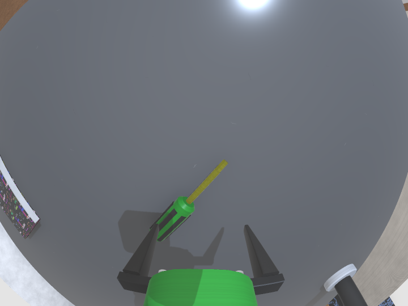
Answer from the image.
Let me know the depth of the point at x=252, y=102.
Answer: 126 mm
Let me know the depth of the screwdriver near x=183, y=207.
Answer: 136 mm
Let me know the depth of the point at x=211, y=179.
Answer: 134 mm
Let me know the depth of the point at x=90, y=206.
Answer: 159 mm
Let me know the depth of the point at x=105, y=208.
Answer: 160 mm
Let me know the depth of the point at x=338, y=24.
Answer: 97 mm
